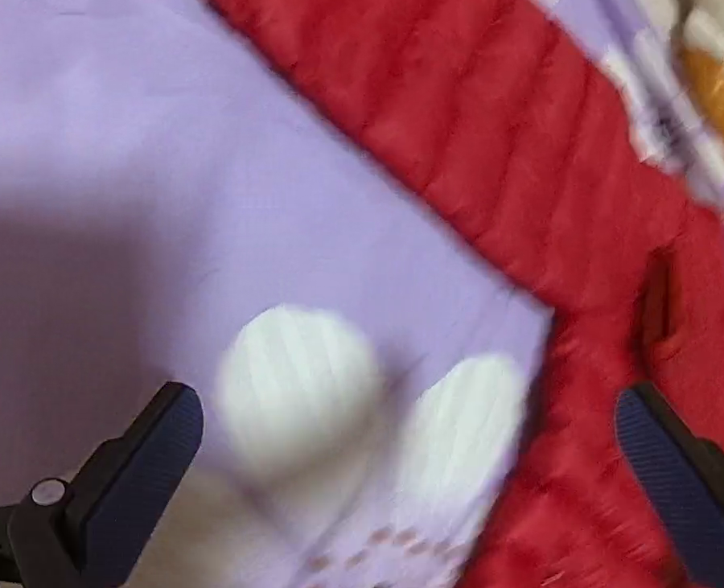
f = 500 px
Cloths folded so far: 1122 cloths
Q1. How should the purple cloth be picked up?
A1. Pinch it gently near its corner and lift slowly so it doesn't snag or drag the red fabric.

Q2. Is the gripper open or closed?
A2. Open

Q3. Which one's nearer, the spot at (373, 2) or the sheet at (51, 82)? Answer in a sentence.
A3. The closer one is the sheet.

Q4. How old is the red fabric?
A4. Can't tell from the photo.

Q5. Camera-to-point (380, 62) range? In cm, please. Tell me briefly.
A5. Depth: 19.1cm.

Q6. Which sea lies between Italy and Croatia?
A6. The Adriatic Sea

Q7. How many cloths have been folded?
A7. 1122 cloths

